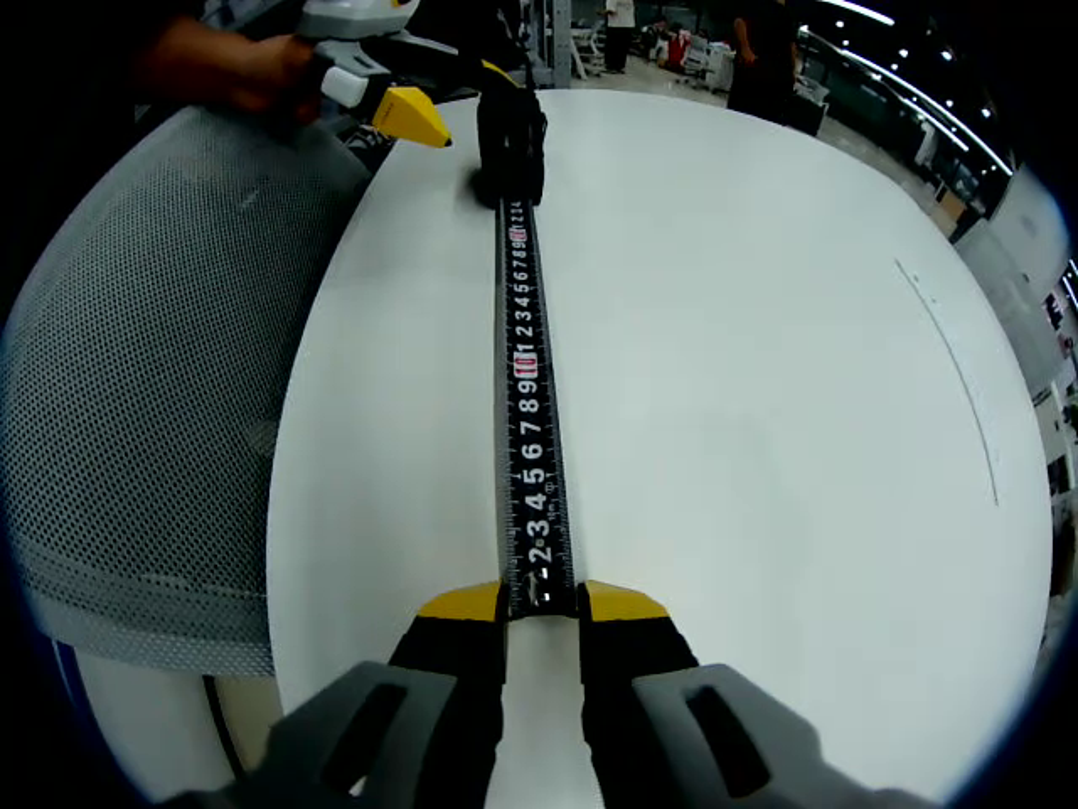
The estimated width of the tape measure @ column 536, row 560 is 24 mm.
Along the camera's viewing axis, the tape measure @ column 536, row 560 is 118 mm out.
